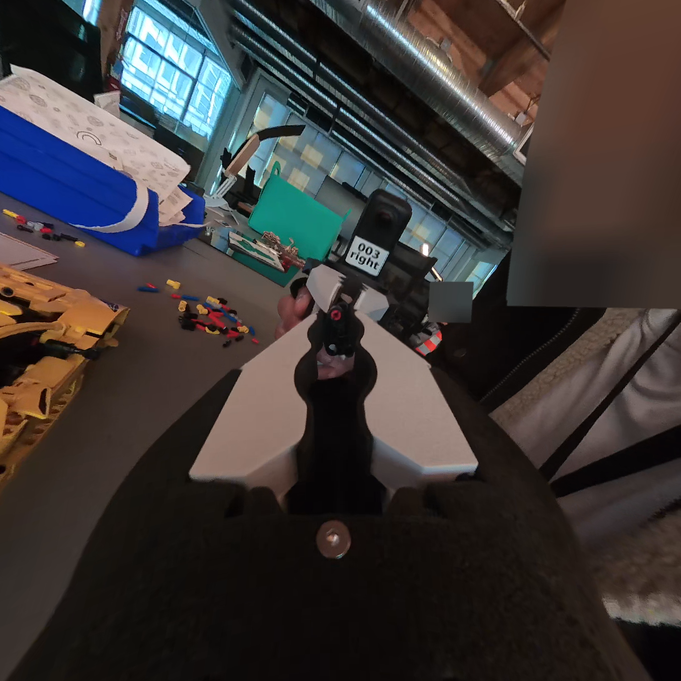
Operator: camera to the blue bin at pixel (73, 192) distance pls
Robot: Around 38.0 centimeters
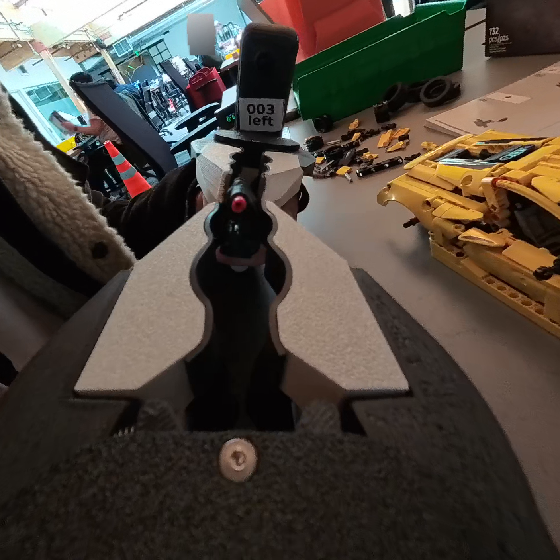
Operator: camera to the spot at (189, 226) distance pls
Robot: Around 11.0 centimeters
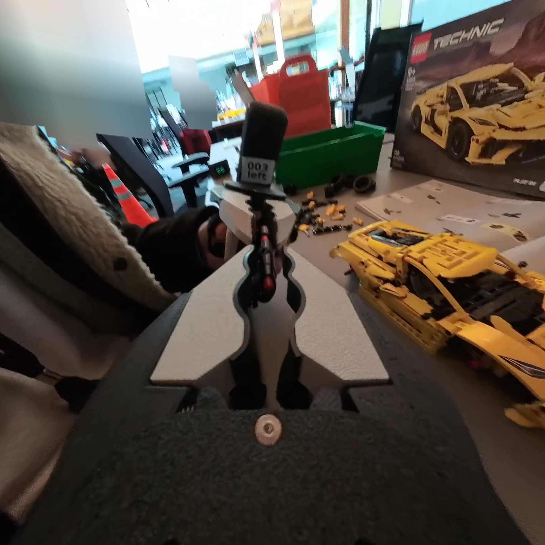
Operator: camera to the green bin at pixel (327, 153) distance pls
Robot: Around 58.1 centimeters
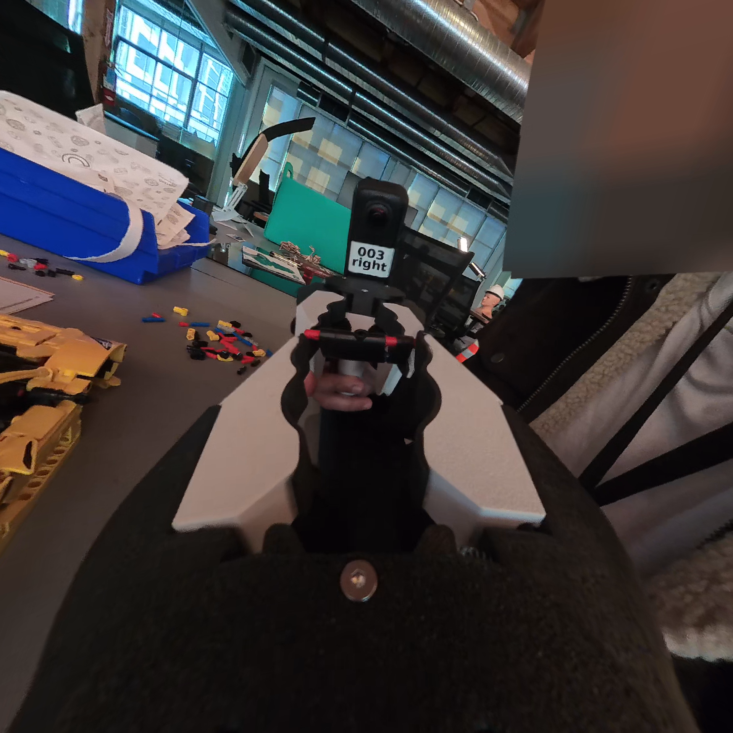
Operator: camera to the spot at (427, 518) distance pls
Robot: Around 25.3 centimeters
